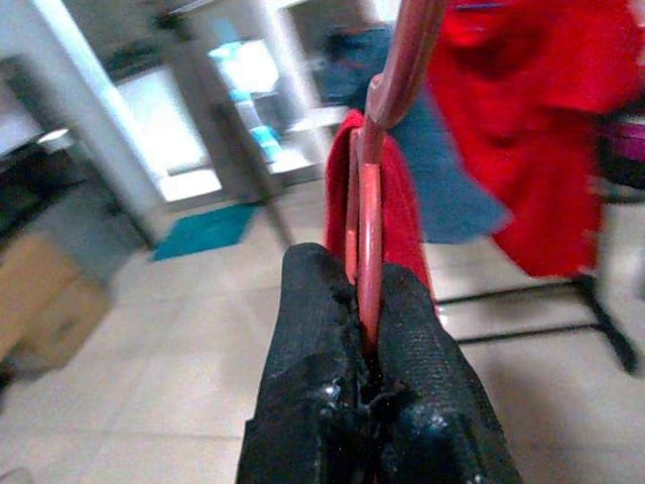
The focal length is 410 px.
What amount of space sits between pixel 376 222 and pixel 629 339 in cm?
105.3

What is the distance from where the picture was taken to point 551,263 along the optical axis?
866 mm

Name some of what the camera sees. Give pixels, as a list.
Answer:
- red hanger (371, 212)

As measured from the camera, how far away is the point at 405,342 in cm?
6.3

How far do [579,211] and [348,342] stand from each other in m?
0.885

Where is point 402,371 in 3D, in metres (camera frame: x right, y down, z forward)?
(0.012, 0.019, 0.060)

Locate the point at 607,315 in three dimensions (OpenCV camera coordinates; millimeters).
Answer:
(658, 175, 939)

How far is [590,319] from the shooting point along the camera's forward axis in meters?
0.992

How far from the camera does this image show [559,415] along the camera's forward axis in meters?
0.847

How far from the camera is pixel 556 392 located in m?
0.877

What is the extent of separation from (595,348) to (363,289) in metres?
1.081

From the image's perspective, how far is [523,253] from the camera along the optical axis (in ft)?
2.877

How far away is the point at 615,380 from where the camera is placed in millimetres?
860

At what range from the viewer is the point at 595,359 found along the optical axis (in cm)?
90.4

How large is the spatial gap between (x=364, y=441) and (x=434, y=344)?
1.8cm
